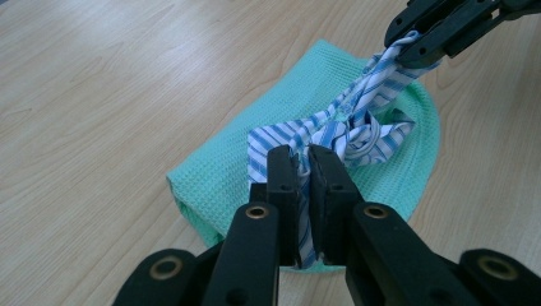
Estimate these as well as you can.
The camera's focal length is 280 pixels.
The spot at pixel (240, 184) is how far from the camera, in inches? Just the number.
6.7

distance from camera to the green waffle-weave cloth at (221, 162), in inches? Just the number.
6.9

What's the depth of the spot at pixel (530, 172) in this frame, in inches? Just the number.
6.8

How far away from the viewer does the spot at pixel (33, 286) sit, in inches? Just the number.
6.2

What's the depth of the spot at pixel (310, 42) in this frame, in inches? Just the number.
9.9

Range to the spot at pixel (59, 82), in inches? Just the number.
9.7

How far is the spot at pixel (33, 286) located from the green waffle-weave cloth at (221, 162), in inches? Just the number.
5.0

